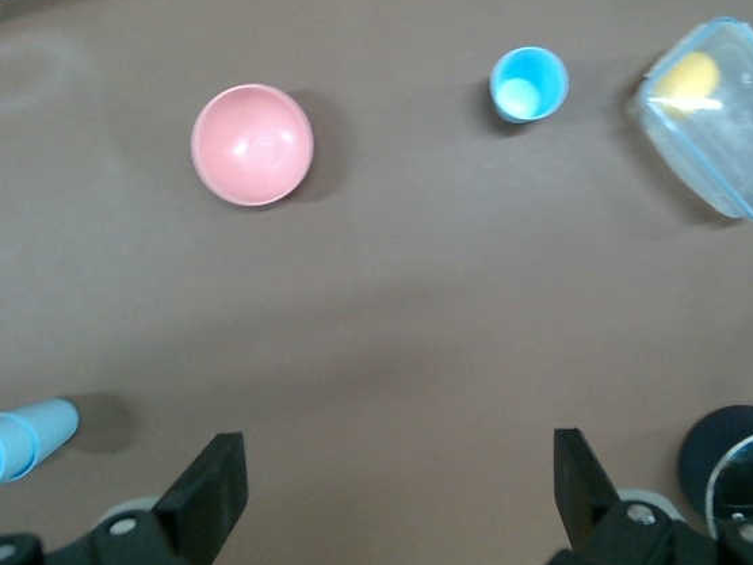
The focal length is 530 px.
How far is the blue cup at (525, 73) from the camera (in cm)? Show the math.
Physical span: about 8.3 cm
Edges: (517, 49), (540, 118)
Span in the image = sqrt((540 - 517)^2 + (118 - 49)^2) = 73 px
Distance from the camera = focal length * physical span / span in the image = 530 * 8.3 / 73 = 60.3 cm
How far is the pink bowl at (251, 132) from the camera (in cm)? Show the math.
Physical span: about 13.7 cm
Edges: (251, 84), (251, 205)
Span in the image = 205 - 84 = 121 px
Distance from the camera = focal length * physical span / span in the image = 530 * 13.7 / 121 = 60.0 cm
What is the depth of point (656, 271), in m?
0.64
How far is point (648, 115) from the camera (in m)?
0.56
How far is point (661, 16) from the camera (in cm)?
62.5
